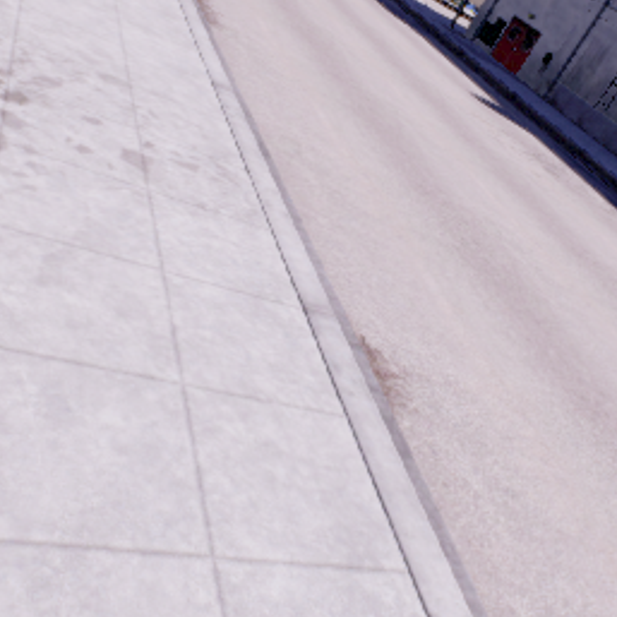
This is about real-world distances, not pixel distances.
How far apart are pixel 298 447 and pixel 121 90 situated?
516cm

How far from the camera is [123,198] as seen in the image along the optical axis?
6.54 meters

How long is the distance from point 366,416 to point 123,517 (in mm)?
2144

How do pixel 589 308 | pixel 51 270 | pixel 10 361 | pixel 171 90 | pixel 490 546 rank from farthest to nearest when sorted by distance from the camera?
pixel 589 308 → pixel 171 90 → pixel 490 546 → pixel 51 270 → pixel 10 361

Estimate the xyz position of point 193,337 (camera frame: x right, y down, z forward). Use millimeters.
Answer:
(-773, 160, 5447)

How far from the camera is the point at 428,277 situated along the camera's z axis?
931cm

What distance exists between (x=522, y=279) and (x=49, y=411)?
822 centimetres

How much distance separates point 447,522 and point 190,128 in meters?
5.15

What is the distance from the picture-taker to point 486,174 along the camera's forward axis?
51.6 ft

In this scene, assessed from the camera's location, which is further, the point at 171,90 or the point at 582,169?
the point at 582,169

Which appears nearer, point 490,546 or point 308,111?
point 490,546

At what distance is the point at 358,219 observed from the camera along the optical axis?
382 inches

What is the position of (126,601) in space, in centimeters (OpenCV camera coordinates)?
(-78, 125, 365)

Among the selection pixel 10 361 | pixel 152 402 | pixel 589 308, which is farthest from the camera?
pixel 589 308

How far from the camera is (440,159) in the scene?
1468 centimetres

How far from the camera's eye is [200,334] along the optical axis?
18.1ft

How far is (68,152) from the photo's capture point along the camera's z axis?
6.70 m

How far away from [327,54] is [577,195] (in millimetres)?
7383

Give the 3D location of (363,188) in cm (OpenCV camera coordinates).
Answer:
(81, -177, 1083)

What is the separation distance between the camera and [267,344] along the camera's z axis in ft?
19.1

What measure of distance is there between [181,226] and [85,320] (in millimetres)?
1808

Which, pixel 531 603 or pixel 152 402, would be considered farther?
pixel 531 603

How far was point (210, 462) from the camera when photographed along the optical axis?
15.0 feet
